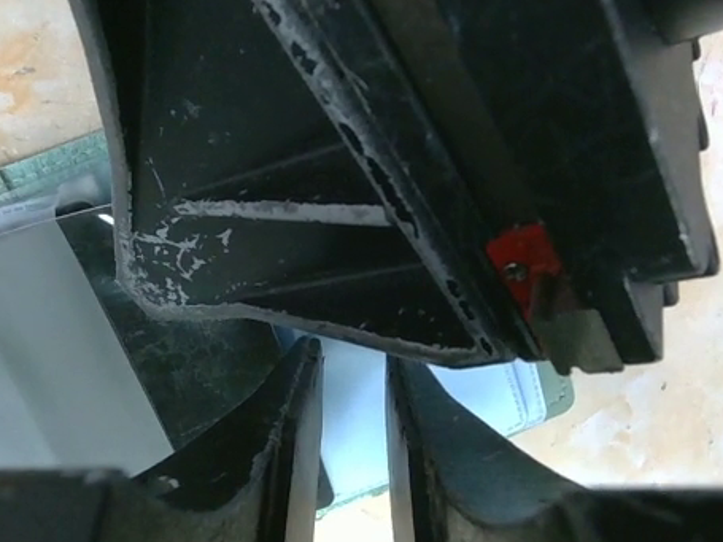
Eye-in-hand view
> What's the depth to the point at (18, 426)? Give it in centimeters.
Its depth is about 14.2 centimeters.
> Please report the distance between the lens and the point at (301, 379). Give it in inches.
4.8 inches, roughly.
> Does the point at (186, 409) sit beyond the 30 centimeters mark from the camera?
No
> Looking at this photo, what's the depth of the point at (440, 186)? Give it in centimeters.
That's 6.6 centimeters.
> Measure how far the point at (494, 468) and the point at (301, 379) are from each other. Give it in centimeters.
The distance is about 5.0 centimeters.
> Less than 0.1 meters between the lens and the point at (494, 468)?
Yes
